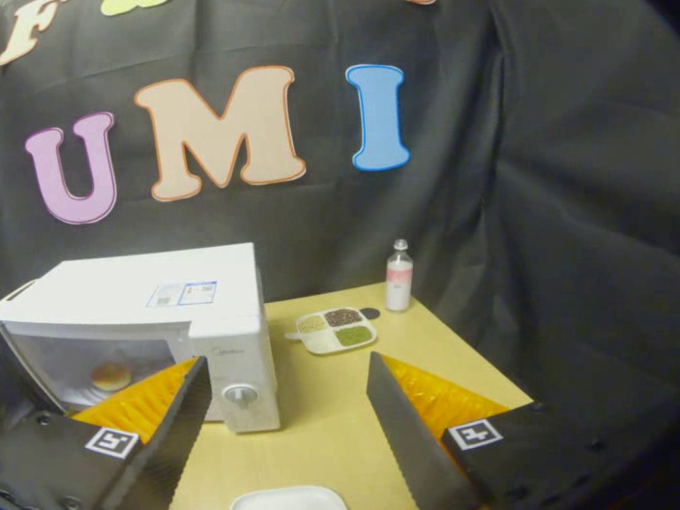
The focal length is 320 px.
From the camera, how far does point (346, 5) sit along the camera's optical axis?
1.753 feet

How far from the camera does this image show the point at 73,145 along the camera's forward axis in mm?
482

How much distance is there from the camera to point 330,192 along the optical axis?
724mm

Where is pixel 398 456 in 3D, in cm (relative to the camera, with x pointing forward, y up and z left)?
(9.3, -8.7, -2.7)

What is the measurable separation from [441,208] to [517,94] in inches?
18.83

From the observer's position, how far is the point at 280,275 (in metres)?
0.777

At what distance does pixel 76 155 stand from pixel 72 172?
2.04 inches

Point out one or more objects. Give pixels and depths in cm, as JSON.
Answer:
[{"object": "food", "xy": [111, 376], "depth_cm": 39.6}, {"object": "sectioned tray", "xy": [333, 329], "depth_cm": 65.6}, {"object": "small bottle", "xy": [399, 275], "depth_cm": 68.5}]

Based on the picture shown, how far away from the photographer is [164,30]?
1.458 feet

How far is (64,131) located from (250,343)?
722mm

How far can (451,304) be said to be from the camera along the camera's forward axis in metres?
0.992

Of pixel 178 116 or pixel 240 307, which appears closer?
pixel 240 307

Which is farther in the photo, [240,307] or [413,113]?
[413,113]

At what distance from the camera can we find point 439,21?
61.3 cm

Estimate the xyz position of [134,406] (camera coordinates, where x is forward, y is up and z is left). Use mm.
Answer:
(81, -66, 70)

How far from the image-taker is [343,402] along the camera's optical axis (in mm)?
469

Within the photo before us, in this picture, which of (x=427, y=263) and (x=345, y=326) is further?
(x=427, y=263)

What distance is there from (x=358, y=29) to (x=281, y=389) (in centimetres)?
91.4
